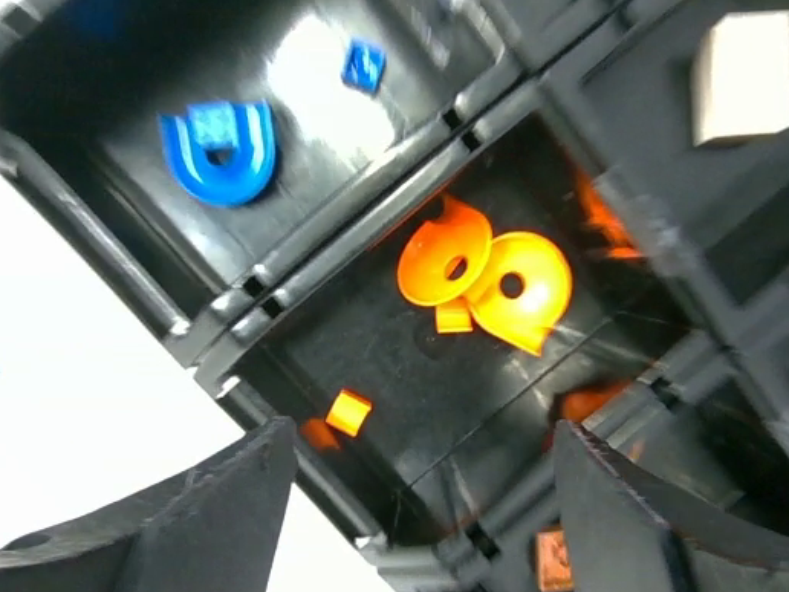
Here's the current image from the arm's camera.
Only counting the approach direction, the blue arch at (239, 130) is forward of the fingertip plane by 15.1 centimeters.
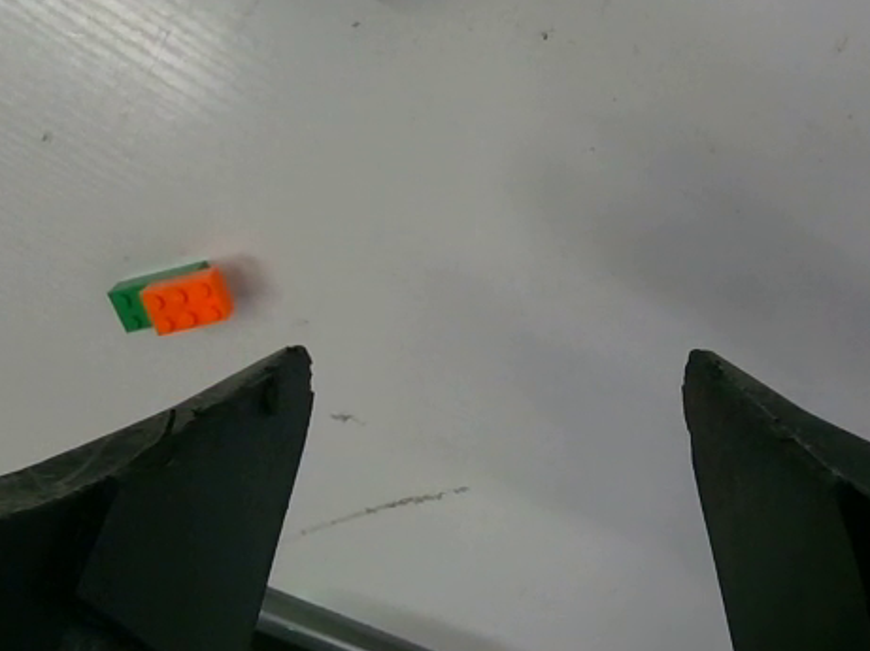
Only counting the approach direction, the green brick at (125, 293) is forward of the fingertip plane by 7.0 centimeters.
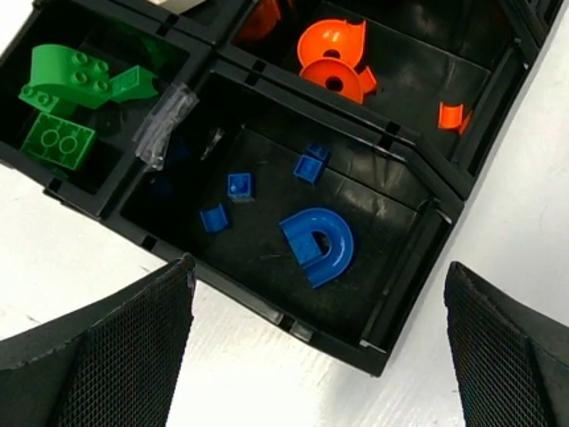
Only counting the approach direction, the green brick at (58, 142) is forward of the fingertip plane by 18.5 centimeters.
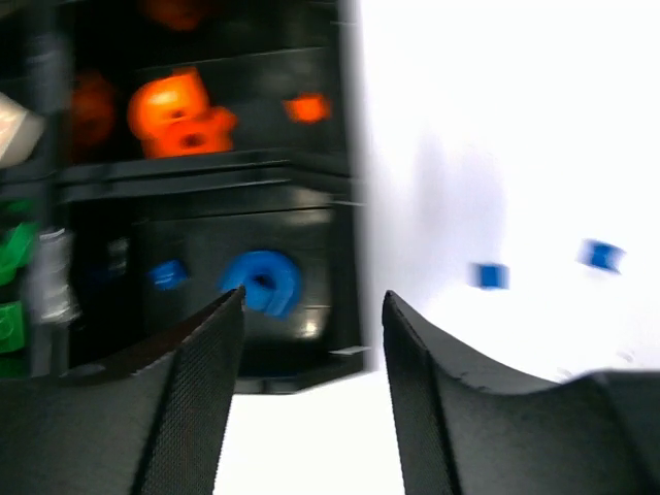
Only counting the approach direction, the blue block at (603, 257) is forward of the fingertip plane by 8.4 centimeters.
